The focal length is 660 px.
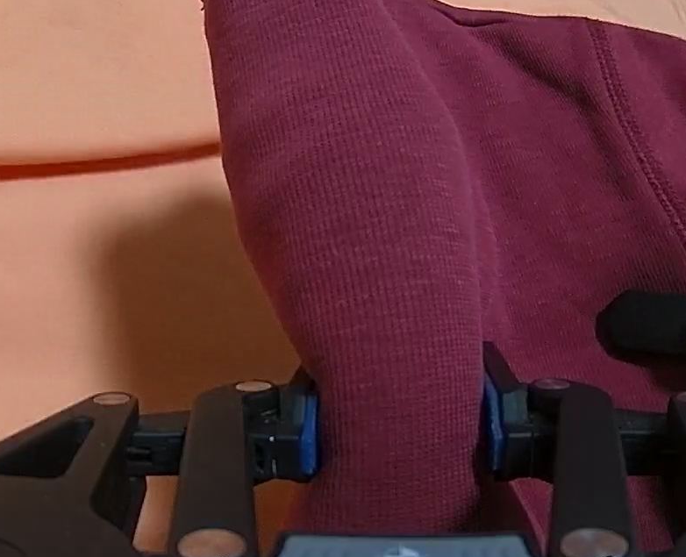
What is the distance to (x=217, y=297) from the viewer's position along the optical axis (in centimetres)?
26.9

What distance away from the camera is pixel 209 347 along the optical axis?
0.257 meters

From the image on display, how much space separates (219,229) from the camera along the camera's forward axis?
284 millimetres

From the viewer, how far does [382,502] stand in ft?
0.370

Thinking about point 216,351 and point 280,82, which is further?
point 216,351

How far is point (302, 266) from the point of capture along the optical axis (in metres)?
0.115

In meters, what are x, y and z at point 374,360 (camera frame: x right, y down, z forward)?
(0.005, 0.014, 0.112)

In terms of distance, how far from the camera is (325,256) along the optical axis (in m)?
0.113

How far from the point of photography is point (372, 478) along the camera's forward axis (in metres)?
0.113

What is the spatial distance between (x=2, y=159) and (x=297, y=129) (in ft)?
0.641

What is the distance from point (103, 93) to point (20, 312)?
12.3cm

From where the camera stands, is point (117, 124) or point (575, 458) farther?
point (117, 124)

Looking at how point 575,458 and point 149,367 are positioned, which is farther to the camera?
point 149,367

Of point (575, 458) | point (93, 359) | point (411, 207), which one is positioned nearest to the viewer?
point (575, 458)

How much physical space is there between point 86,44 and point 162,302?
0.147 m

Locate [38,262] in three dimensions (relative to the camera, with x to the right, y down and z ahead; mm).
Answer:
(-121, -4, 241)

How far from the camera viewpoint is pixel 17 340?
0.220 metres

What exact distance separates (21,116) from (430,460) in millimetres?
245

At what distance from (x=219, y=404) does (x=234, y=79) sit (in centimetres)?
6.5

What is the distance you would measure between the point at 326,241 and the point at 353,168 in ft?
0.044

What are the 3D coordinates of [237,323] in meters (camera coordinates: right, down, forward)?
(-0.043, 0.019, 0.266)

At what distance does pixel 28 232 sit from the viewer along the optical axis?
245 mm

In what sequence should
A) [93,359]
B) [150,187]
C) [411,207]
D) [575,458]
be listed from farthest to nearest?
[150,187]
[93,359]
[411,207]
[575,458]
